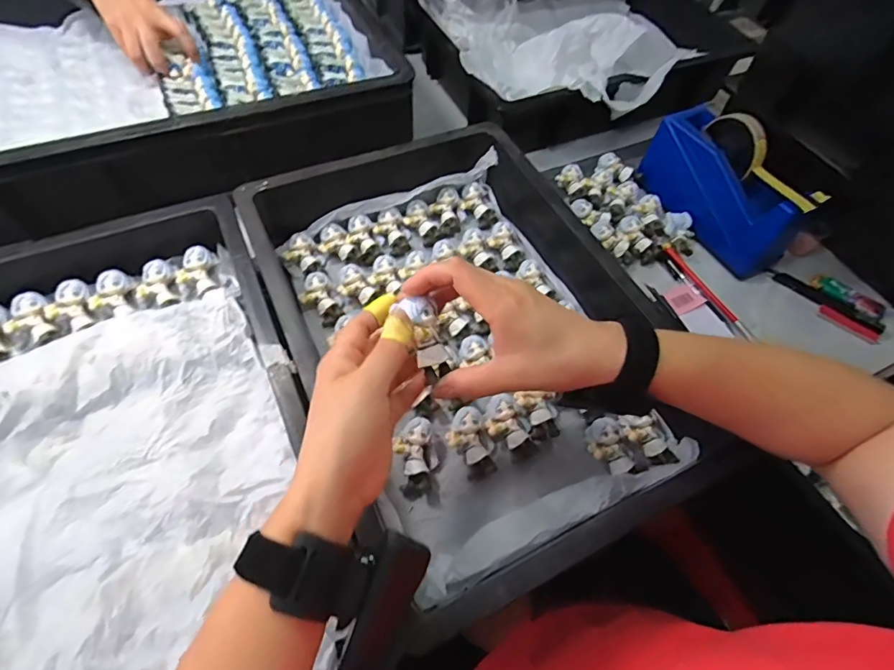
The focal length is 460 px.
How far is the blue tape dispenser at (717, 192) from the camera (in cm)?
56.7
